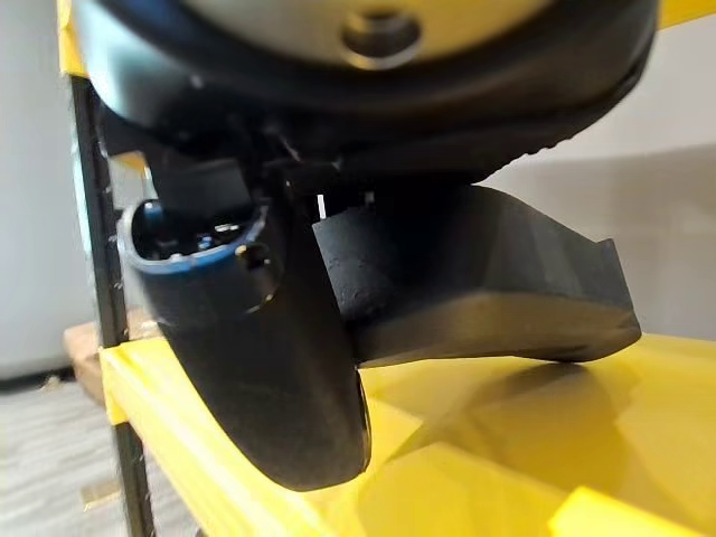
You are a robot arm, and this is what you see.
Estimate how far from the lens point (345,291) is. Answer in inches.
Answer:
3.4
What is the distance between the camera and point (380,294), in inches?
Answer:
3.3
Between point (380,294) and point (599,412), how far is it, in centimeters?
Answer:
10.6
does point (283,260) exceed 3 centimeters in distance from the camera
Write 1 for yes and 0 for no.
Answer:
1
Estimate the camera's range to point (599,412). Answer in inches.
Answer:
5.0
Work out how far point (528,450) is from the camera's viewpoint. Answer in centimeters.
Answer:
10.8
